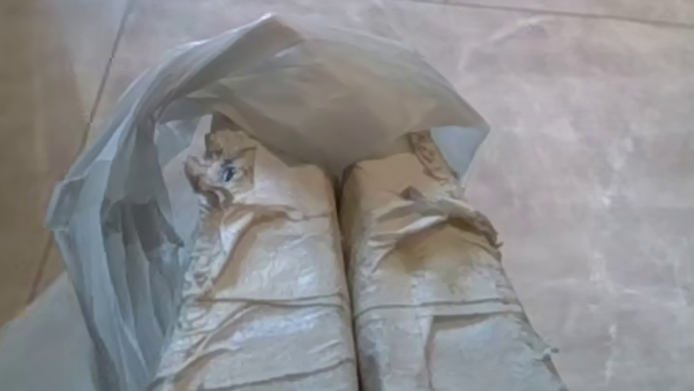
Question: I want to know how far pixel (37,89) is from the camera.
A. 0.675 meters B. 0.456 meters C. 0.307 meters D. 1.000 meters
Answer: D.

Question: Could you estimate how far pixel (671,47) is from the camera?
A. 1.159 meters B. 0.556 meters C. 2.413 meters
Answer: A.

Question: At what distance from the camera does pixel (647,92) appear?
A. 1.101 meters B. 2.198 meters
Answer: A.

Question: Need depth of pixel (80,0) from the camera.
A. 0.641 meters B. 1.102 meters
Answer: B.

